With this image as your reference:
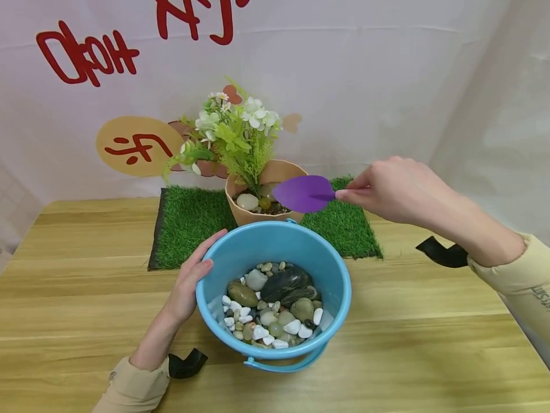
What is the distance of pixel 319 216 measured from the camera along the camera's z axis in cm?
66.1

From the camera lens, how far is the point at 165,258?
562 millimetres

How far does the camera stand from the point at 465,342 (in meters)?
0.489

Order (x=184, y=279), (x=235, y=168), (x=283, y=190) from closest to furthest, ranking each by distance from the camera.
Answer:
(x=184, y=279) < (x=283, y=190) < (x=235, y=168)

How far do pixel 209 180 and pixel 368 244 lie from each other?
42.5 cm

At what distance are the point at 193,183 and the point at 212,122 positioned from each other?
0.934 feet

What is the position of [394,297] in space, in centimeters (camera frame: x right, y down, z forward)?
(23.8, 20.1, 54.7)

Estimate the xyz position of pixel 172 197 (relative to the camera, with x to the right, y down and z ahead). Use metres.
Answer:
(-0.257, -0.024, 0.659)

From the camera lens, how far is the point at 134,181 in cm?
65.2

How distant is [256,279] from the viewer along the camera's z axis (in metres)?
0.484

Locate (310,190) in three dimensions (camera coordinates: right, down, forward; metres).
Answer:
(0.058, -0.029, 0.438)

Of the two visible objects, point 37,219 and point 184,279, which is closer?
point 184,279

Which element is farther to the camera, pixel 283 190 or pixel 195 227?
pixel 195 227

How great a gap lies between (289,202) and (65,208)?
58.5 centimetres

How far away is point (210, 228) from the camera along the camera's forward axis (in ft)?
2.036

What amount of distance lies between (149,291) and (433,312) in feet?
1.824

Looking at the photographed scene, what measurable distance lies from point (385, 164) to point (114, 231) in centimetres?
59.2

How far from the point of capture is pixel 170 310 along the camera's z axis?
1.165 feet

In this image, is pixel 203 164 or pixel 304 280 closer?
pixel 304 280

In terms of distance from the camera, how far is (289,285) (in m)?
0.465

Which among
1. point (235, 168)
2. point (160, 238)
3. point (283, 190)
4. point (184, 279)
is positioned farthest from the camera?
point (160, 238)

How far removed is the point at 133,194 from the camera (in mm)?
688

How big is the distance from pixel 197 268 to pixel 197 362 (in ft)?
0.518
